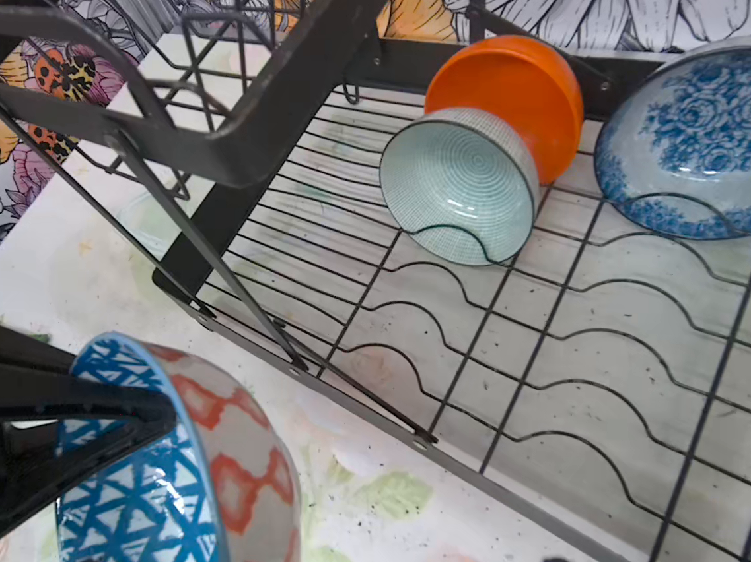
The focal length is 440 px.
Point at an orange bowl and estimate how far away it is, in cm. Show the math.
Position in the image: (520, 84)
Opposite edges: (451, 57), (579, 137)
Apparent span = √((579 − 451)² + (137 − 57)²) = 151 px
Physical span ≈ 9.8 cm
Depth = focal length × physical span / apparent span = 440 × 9.8 / 151 = 28.6 cm
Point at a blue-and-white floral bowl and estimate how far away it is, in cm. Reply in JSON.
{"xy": [726, 138], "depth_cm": 28.5}
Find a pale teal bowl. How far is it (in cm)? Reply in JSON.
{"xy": [459, 187], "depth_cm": 33.5}
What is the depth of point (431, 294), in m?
0.348
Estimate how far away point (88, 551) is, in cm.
17.7
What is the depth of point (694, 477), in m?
0.242
